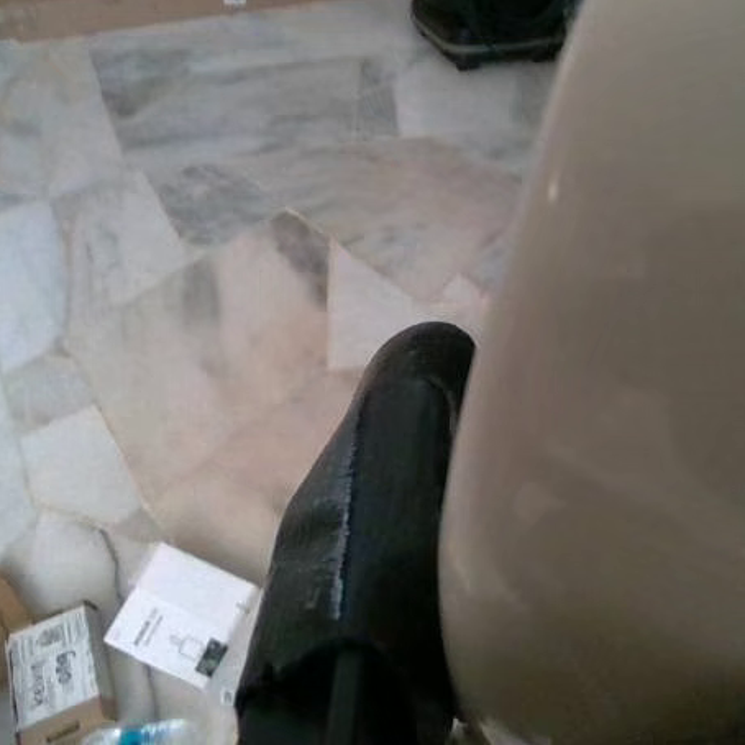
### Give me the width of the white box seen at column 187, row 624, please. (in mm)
~119 millimeters

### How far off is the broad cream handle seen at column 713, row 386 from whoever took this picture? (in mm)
~53 millimeters

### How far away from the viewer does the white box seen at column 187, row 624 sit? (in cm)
~67.4 centimeters

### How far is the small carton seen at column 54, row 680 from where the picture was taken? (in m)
~0.642 meters

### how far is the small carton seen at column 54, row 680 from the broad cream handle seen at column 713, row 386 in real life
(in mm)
~770 millimeters

